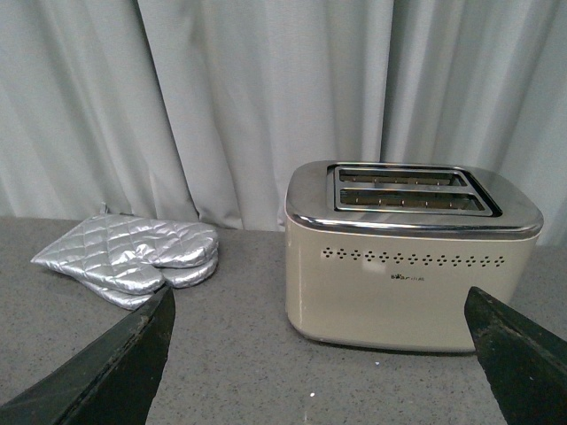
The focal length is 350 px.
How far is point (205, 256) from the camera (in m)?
0.520
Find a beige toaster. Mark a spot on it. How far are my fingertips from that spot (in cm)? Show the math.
Where the fingertips would meet: at (311, 295), depth ~ 10.0 cm
Beige toaster: at (407, 257), depth ~ 32.9 cm
Ahead = object depth - fingertip depth = 32.9 - 10.0 = 22.9 cm
Right of the fingertips ~ 10.8 cm
Down from the fingertips ~ 1.5 cm
Straight-line distance = sqrt(ahead**2 + right**2 + down**2) = sqrt(22.9**2 + 10.8**2 + 1.5**2) = 25.4 cm
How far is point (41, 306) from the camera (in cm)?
47.7
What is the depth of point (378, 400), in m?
0.360
